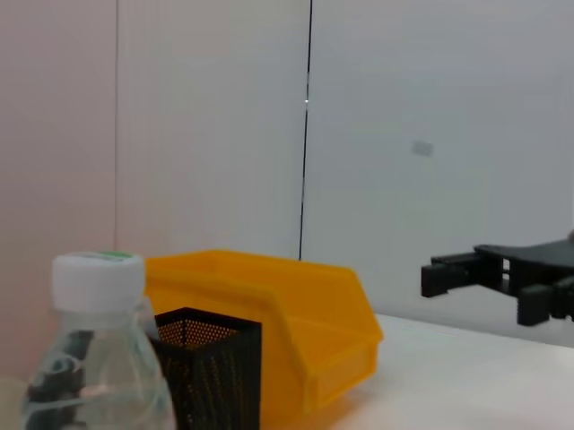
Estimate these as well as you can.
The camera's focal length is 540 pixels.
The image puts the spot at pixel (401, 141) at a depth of 83 cm.
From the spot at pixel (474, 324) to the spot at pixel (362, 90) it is 39 cm.
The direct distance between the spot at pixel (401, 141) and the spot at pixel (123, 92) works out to 43 cm.
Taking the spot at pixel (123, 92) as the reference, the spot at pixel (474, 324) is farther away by 21 cm.
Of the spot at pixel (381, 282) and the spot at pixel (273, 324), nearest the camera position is the spot at pixel (273, 324).
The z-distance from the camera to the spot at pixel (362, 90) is 85 cm.
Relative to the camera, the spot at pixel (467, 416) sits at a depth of 49 cm.
